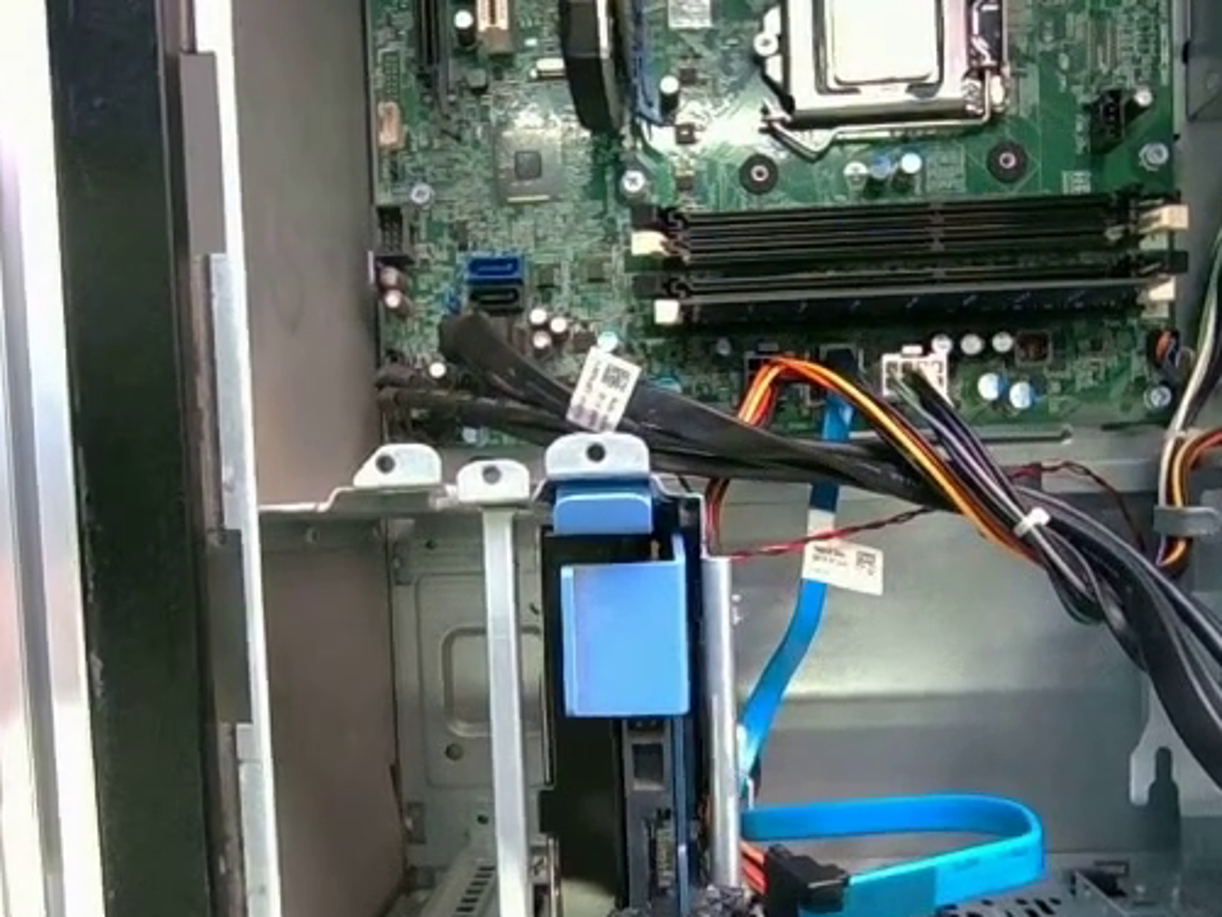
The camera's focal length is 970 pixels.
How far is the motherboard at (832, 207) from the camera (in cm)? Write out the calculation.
Physical size ≈ 23.6 cm
Edges: (376, 207), (1181, 207)
Size in pixels = 1181 - 376 = 805 px
Depth = focal length × physical size / size in pixels = 970 × 23.6 / 805 = 28.4 cm
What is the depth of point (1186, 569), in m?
0.269
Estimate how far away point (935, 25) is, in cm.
28.7
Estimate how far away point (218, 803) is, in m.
0.156
